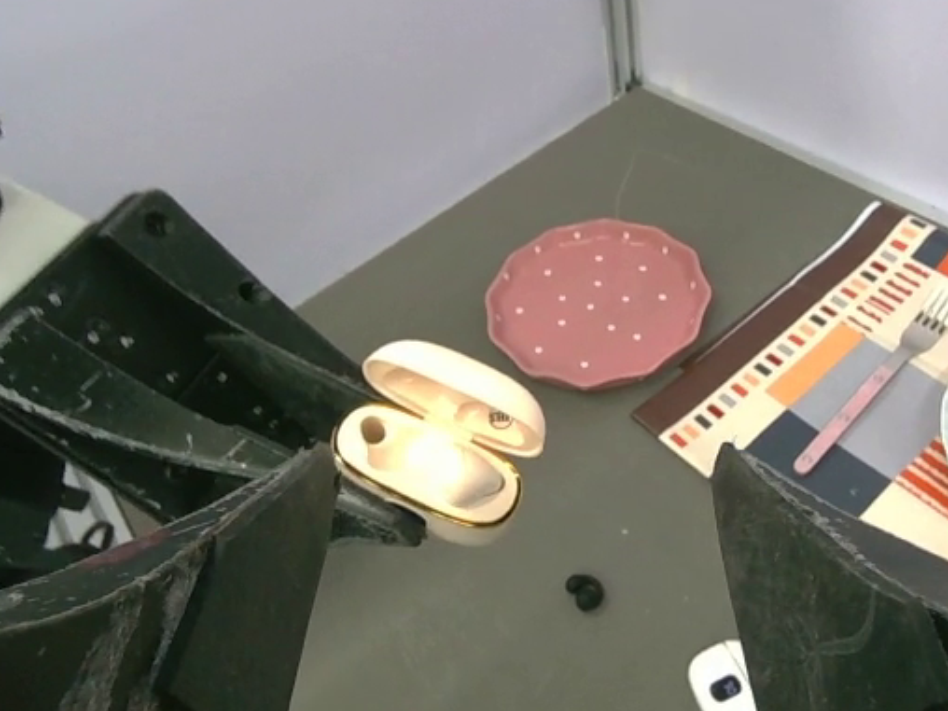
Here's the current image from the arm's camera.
which closer to hand, the black earbud or the pale plastic charging case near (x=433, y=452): pale plastic charging case
